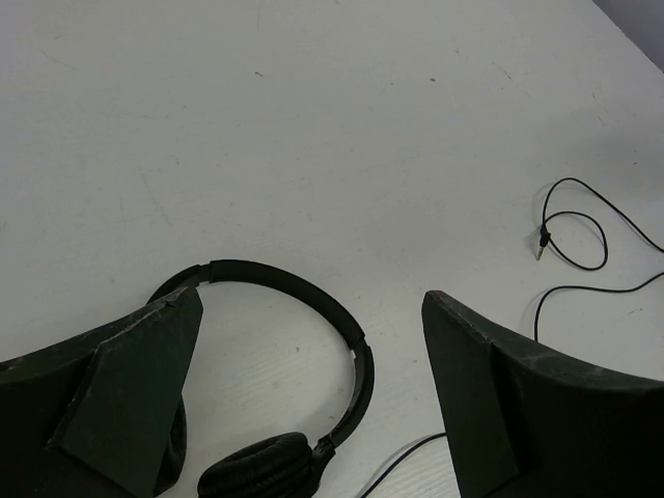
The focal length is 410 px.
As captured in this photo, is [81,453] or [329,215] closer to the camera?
[81,453]

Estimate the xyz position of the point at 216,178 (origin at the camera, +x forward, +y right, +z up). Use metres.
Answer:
(0.364, -0.096, 0.066)

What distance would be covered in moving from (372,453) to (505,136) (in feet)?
1.219

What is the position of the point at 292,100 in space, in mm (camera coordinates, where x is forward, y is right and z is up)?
(423, -33, 159)

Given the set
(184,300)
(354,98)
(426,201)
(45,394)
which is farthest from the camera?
(354,98)

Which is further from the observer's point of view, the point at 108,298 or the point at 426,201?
the point at 426,201

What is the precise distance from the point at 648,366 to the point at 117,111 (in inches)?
21.34

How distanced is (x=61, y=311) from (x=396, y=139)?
0.340m

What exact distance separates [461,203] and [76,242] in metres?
0.346

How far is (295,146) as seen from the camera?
0.398 meters

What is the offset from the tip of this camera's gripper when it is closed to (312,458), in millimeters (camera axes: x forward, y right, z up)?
(96, -2, -107)

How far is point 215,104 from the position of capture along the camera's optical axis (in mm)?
401

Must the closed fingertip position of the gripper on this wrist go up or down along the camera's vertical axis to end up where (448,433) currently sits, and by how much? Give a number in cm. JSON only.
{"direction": "down", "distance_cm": 3.6}

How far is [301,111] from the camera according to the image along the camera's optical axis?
419mm

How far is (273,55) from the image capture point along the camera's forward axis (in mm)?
447

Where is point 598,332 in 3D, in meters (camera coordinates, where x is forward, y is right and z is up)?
(0.373, 0.254, -0.074)

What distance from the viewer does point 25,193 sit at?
12.72 inches

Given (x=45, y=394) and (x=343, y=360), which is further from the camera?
(x=343, y=360)

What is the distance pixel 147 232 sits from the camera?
0.329 metres

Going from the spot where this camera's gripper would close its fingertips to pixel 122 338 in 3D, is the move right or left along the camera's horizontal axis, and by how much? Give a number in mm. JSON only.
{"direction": "left", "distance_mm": 43}

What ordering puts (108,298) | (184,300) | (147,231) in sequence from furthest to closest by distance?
(147,231), (108,298), (184,300)

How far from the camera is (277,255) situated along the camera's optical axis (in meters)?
0.343

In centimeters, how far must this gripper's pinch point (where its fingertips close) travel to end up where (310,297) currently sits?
18.0

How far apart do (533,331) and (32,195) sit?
438 millimetres

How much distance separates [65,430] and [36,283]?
27.3cm

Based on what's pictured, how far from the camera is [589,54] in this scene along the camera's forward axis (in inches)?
22.72

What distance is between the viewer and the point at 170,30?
43.3 centimetres
